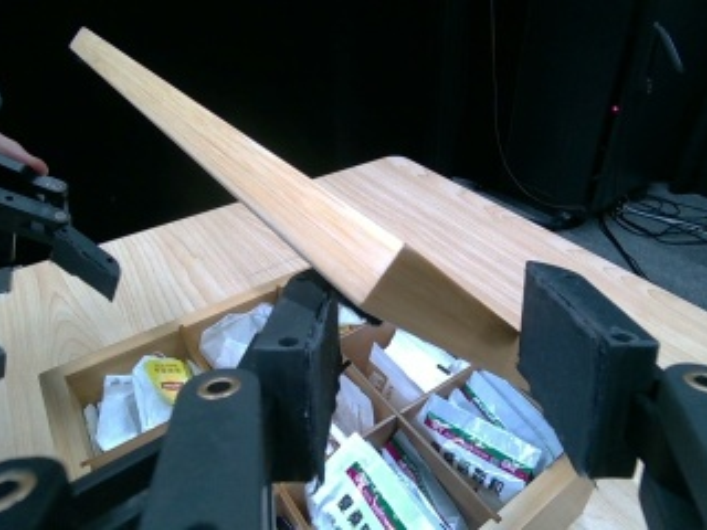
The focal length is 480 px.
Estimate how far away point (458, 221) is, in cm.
56.6
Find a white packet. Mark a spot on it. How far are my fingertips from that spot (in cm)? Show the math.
Where the fingertips would meet: pixel (428, 292), depth ≈ 11.2 cm
White packet: pixel (120, 427), depth ≈ 26.4 cm
Forward = object depth - fingertip depth = 26.4 - 11.2 = 15.2 cm
Right of the fingertips ≈ -15.8 cm
Down from the fingertips ≈ 8.3 cm
Total distance = sqrt(forward^2 + right^2 + down^2) = sqrt(15.2^2 + (-15.8)^2 + 8.3^2) = 23.4 cm
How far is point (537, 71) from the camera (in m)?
1.56
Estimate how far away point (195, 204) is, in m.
1.12
